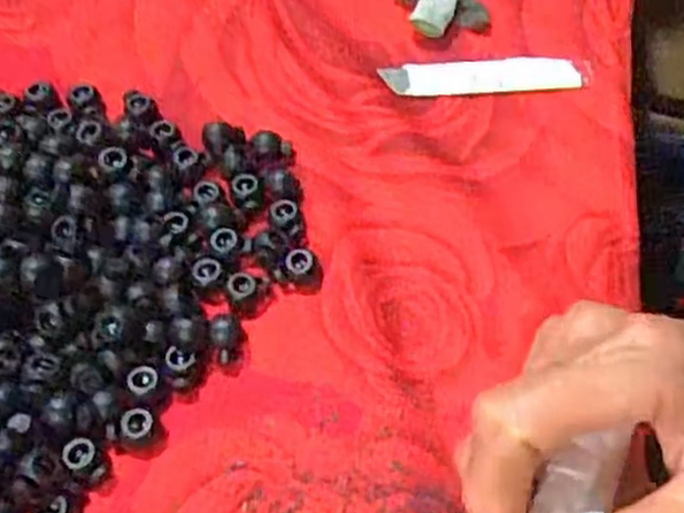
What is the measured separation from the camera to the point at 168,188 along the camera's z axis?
0.36m

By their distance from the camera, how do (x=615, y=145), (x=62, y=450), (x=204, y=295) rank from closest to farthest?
(x=62, y=450), (x=204, y=295), (x=615, y=145)

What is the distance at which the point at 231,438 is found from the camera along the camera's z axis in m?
0.32

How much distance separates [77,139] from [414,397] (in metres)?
0.18

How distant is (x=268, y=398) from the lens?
32.8cm

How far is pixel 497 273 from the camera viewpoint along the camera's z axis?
34.9 cm

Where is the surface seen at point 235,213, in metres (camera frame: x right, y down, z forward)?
(-0.046, -0.019, 0.356)

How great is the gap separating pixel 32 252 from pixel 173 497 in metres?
0.11

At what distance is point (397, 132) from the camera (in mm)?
381

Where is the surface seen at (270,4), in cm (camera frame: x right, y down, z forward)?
(-3.8, -13.5, 43.4)

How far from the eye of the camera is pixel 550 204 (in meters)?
0.37

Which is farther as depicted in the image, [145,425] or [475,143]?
[475,143]

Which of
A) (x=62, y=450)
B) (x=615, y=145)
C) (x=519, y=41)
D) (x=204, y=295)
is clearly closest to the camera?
(x=62, y=450)

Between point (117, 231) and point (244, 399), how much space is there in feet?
0.29

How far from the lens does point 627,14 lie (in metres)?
0.43

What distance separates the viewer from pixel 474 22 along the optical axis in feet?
1.41

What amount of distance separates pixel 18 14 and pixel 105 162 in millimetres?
143

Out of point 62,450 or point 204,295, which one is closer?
point 62,450

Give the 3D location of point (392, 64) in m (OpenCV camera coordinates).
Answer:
(0.026, -0.098, 0.413)

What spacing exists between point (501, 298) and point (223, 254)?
0.392ft

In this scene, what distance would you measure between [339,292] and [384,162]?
0.07 meters

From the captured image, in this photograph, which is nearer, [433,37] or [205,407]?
[205,407]

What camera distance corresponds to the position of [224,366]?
13.13 inches
